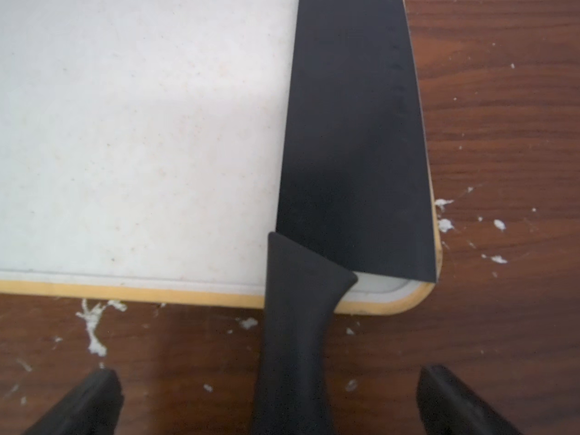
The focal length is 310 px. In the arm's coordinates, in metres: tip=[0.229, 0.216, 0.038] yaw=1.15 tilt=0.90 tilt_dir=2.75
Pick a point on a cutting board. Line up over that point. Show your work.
Cutting board: at (91, 114)
Spot straight below the gripper: (259, 370)
Gap right in the picture ≈ -0.085 m
Gap up in the picture ≈ 0.108 m
Picture right, in the arm's axes = (cos(yaw), sin(yaw)) = (cos(1.15), sin(1.15)) = (0.408, 0.913)
Picture up, in the arm's axes = (-sin(yaw), cos(yaw)) = (-0.913, 0.408)
Move = gap right × picture right + gap up × picture up = -0.085 × (0.408, 0.913) + 0.108 × (-0.913, 0.408) = (-0.133, -0.034) m
Goal = tip + move = (0.229, 0.216) + (-0.133, -0.034) = (0.096, 0.182) m
Length of the move = √((-0.133)² + (-0.034)²) = 0.137 m
Lined up before the move (within 0.02 m)? 0.137 ≥ 0.02, so no
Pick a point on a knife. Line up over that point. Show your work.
Knife: at (352, 114)
Spot straight below the gripper: (259, 370)
Gap right in the picture ≈ 0.047 m
Gap up in the picture ≈ 0.106 m
Picture right, in the arm's axes = (cos(yaw), sin(yaw)) = (cos(1.15), sin(1.15)) = (0.408, 0.913)
Picture up, in the arm's axes = (-sin(yaw), cos(yaw)) = (-0.913, 0.408)
Move = gap right × picture right + gap up × picture up = 0.047 × (0.408, 0.913) + 0.106 × (-0.913, 0.408) = (-0.078, 0.086) m
Goal = tip + move = (0.229, 0.216) + (-0.078, 0.086) = (0.151, 0.302) m
Length of the move = √((-0.078)² + 0.086²) = 0.116 m
Lined up before the move (within 0.02 m)? 0.116 ≥ 0.02, so no
